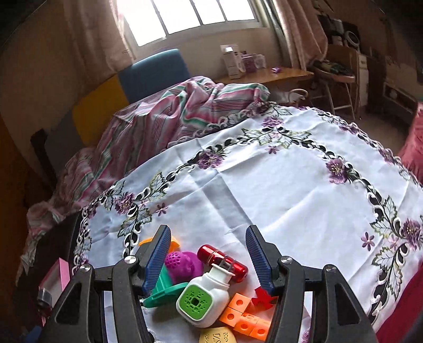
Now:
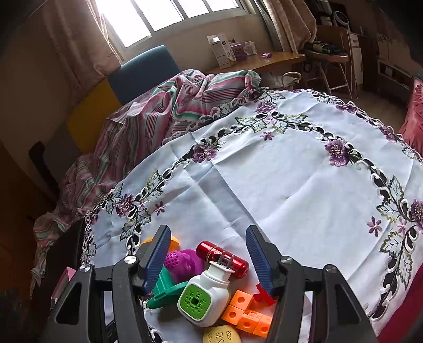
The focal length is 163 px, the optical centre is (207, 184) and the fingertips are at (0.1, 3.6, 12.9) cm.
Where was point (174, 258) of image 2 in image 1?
[176, 259]
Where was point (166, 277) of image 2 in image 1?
[166, 277]
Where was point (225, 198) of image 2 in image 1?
[227, 205]
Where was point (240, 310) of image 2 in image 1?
[239, 312]
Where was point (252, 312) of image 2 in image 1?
[249, 315]
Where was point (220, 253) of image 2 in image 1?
[221, 257]
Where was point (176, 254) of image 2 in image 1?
[178, 254]
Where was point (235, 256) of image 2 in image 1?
[236, 261]
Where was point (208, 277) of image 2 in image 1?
[210, 279]
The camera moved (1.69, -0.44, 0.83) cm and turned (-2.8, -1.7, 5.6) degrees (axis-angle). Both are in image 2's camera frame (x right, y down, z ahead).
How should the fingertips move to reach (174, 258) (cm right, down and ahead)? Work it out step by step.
Match in image 1: (176, 259)
Lens distortion: too large to triangulate
Depth ~ 18.9 cm
Right of the camera ~ -4.2 cm
Down from the camera ~ 9.5 cm
Offset = (right, down, depth) - fingertips = (-4.2, 9.5, 18.9) - (0.1, 3.6, 12.9) = (-4.3, 5.9, 6.0) cm
Between the fingers? no
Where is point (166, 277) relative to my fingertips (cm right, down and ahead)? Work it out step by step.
Match in image 1: (166, 277)
Lens distortion: large, but it has little effect on this depth
With the camera's turn undone = (166, 277) rotated by (2.8, 1.7, -5.6) degrees = (181, 269)
Parallax in x = 181 - 166 = 15 px
Pixels from centre = 181 - 207 = -26 px
Depth = (focal length * move right - pixels from centre * move ahead) / parallax = (163 * 1.69 - (-26) * 0.83) / 15 = (275.47 - (-21.58)) / 15 = 297.05 / 15 = 19.8 cm
Right of the camera ~ -5.8 cm
Down from the camera ~ 13.2 cm
Offset = (right, down, depth) - fingertips = (-5.8, 13.2, 19.8) - (0.1, 3.6, 12.9) = (-5.9, 9.6, 6.9) cm
Between the fingers? no
